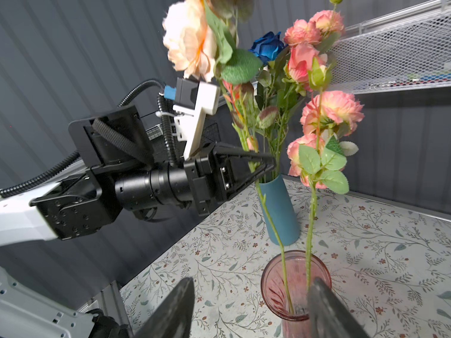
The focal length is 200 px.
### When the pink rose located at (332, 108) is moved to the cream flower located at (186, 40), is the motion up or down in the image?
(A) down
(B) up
B

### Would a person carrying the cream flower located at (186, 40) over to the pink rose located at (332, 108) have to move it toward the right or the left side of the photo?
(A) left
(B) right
B

